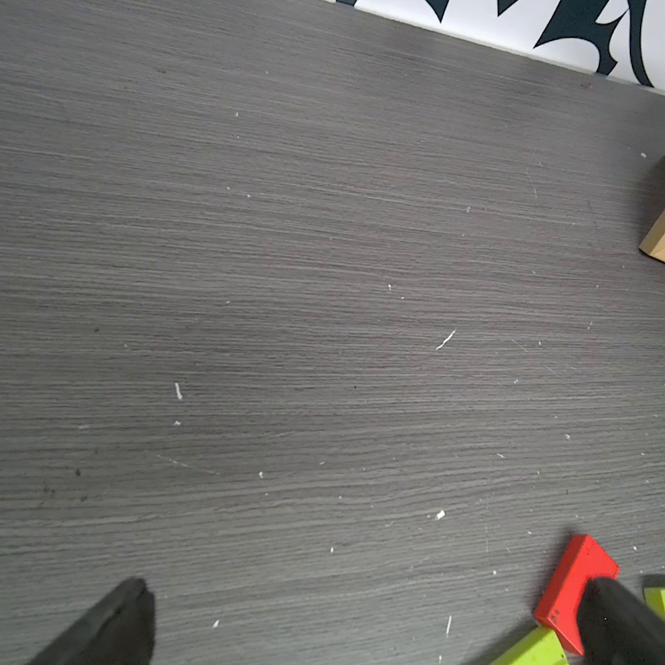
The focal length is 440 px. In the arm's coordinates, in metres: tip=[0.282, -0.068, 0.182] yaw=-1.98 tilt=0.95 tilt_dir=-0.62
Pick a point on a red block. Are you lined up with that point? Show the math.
Red block: at (583, 562)
Where the gripper would land if lowered straight down: (272, 591)
Offset right in the picture: about 0.193 m
Offset up in the picture: about 0.015 m
Picture right, in the arm's axes = (cos(yaw), sin(yaw)) = (cos(-1.98), sin(-1.98)) = (-0.398, -0.917)
Picture up, in the arm's axes = (-sin(yaw), cos(yaw)) = (0.917, -0.398)
Move = offset right * picture right + offset up * picture up = 0.193 * (-0.398, -0.917) + 0.015 * (0.917, -0.398) = (-0.063, -0.183) m
Target = tip + move = (0.282, -0.068) + (-0.063, -0.183) = (0.219, -0.251) m
Distance to move = sqrt((-0.063)^2 + (-0.183)^2) = 0.194 m
Lined up (within 0.02 m)? 0.194 >= 0.02, so no
